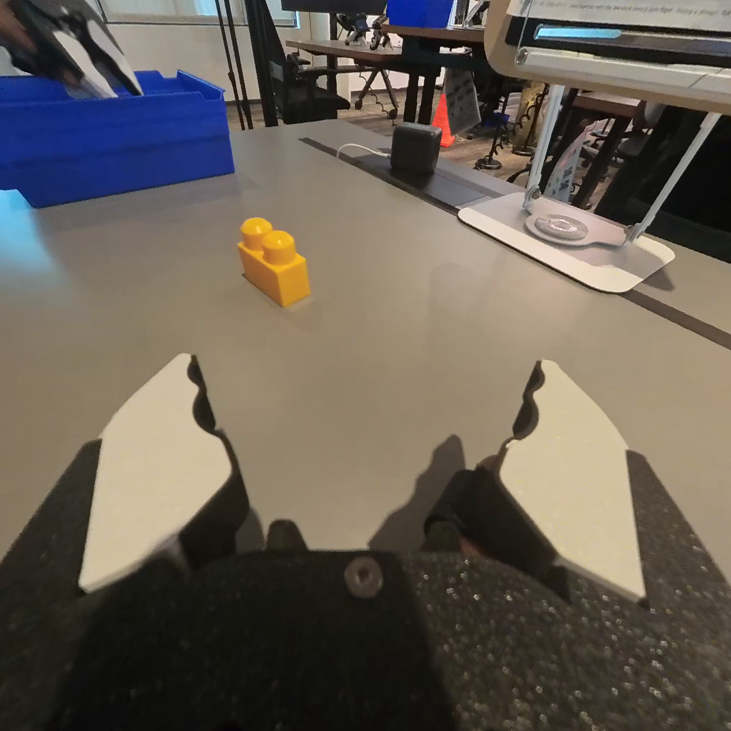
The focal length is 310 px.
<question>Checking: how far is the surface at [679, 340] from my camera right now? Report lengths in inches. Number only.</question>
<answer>10.7</answer>
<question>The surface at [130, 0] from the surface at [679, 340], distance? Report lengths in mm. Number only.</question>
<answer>5425</answer>
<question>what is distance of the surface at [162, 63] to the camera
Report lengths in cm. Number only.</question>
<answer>348.3</answer>
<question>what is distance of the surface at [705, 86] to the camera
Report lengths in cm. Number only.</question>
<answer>22.3</answer>
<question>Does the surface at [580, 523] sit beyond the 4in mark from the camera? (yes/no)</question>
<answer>no</answer>
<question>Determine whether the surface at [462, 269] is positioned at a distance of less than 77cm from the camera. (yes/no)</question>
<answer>yes</answer>
